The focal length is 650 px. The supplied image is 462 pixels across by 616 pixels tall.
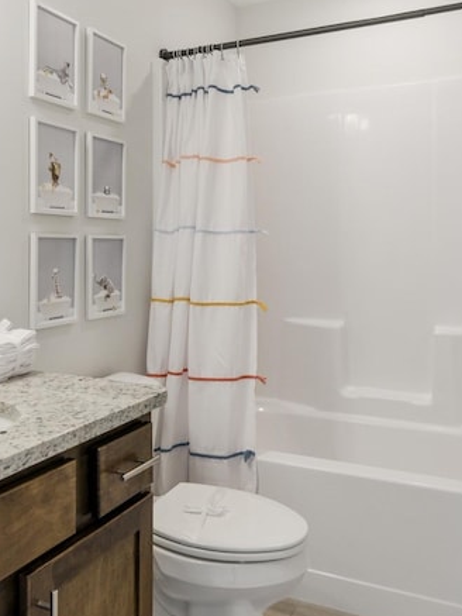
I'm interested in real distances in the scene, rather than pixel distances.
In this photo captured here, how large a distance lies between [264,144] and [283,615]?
2081 millimetres

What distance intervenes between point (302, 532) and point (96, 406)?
32.2 inches

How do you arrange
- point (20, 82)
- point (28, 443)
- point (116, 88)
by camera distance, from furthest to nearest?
point (116, 88)
point (20, 82)
point (28, 443)

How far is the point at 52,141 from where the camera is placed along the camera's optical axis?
191 centimetres

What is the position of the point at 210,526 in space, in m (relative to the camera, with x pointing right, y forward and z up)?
(-0.06, 1.85, -0.61)

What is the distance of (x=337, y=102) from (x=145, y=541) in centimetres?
231

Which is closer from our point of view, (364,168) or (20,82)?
(20,82)

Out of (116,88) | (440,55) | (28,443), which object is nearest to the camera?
(28,443)

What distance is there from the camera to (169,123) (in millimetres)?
2455

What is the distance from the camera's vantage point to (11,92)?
1.76 metres

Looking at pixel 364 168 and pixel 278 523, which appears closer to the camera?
pixel 278 523

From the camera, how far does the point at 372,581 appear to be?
2.34 meters

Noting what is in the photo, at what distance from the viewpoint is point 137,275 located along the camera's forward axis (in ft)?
8.01

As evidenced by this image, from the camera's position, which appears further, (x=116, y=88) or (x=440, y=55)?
(x=440, y=55)

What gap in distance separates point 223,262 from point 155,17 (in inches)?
39.9

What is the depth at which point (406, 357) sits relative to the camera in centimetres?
300

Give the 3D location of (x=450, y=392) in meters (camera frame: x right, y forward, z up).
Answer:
(0.94, 2.90, -0.36)

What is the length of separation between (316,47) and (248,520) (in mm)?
2256

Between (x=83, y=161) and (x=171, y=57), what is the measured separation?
678mm

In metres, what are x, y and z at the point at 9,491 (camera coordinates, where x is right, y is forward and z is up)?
(-0.36, 1.03, -0.29)

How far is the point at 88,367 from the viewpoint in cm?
217

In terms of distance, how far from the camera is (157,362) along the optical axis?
7.96ft

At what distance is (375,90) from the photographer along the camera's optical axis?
3007 mm
